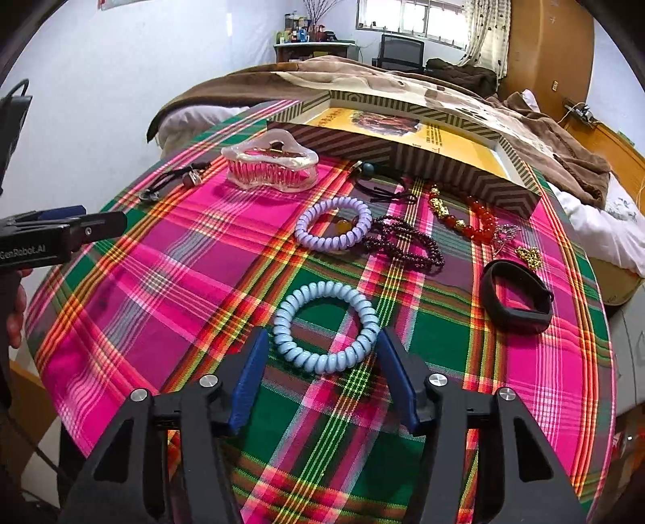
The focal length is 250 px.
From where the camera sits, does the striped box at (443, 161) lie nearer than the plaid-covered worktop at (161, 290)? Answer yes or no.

no

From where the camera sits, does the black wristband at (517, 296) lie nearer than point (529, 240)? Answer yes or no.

yes

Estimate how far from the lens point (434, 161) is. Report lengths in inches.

8.3 inches

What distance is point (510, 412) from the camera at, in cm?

5.2 centimeters

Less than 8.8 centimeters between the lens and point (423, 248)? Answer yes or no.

no

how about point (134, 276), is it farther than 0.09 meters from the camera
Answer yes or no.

yes

